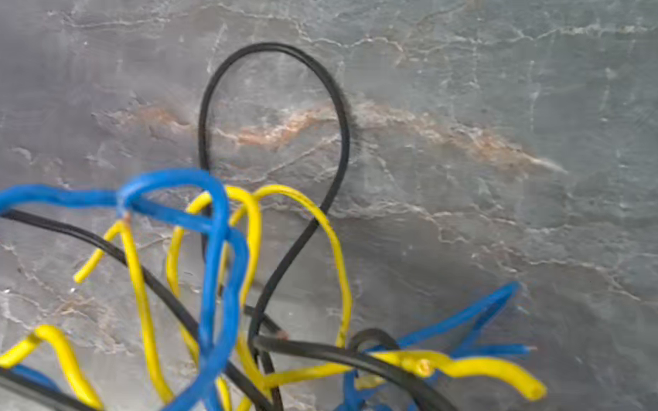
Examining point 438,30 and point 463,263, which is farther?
point 438,30

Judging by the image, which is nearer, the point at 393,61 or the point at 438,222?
the point at 438,222

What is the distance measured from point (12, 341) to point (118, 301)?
5.3cm

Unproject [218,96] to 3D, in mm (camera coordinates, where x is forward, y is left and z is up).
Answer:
(227, 49, 43)

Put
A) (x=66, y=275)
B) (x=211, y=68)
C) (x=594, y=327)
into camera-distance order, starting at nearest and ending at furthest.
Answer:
(x=594, y=327), (x=66, y=275), (x=211, y=68)

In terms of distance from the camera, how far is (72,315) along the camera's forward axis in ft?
0.670

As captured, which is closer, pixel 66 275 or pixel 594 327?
pixel 594 327

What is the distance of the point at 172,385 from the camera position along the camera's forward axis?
0.625ft

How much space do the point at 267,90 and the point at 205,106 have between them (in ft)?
0.089

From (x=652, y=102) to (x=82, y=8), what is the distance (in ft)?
0.788

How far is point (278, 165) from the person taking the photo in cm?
21.3

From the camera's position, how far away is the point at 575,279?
188 millimetres

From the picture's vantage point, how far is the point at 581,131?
0.203 metres

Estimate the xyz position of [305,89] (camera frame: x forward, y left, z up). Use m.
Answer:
(0.222, 0.011, 0.043)

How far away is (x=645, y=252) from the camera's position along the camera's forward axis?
18.8 centimetres

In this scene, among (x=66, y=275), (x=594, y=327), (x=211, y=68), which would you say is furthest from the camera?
(x=211, y=68)

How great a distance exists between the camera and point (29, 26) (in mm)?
253

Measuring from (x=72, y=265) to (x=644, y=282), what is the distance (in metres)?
0.213

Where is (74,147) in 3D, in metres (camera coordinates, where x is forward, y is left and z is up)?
(0.229, 0.117, 0.025)

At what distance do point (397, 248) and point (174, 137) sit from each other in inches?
4.12

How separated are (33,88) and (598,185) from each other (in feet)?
0.793

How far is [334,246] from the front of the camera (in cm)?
19.9

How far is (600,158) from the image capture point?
199 millimetres
